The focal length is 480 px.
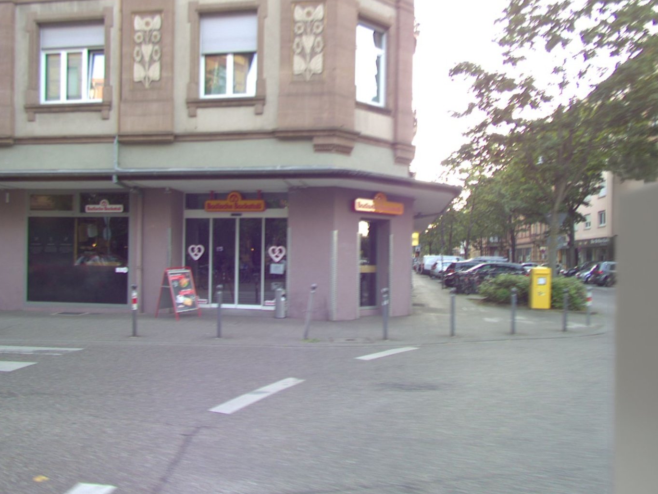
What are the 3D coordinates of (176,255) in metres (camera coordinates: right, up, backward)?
(-3.73, -0.21, -11.65)

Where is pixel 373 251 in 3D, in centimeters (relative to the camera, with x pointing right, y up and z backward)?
(115, -11, -1234)

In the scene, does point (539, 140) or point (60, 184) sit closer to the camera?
point (60, 184)

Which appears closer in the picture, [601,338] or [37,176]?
[601,338]

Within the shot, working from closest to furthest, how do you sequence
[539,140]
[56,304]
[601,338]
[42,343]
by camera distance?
1. [42,343]
2. [601,338]
3. [56,304]
4. [539,140]

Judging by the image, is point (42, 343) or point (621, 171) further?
point (621, 171)

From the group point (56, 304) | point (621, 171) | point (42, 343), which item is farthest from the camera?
point (621, 171)

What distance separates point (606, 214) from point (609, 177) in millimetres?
3487

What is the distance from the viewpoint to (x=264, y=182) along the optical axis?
408 inches

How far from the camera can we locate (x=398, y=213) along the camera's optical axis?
39.0ft

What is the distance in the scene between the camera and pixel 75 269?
11.6m

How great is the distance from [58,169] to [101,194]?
3.76ft

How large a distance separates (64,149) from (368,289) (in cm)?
833

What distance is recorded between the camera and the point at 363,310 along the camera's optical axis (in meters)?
11.8

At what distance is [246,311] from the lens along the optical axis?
11.6 m

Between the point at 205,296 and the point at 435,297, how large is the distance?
1012 cm

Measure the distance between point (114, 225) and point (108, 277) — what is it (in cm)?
1639

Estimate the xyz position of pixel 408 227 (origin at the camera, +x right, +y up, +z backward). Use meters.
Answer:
(2.03, 0.48, -12.21)

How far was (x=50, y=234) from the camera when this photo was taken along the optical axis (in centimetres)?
1175

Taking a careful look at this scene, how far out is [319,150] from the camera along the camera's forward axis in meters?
11.0

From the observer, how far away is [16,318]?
1079 centimetres

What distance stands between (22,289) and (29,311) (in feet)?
2.00

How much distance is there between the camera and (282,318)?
10694 millimetres
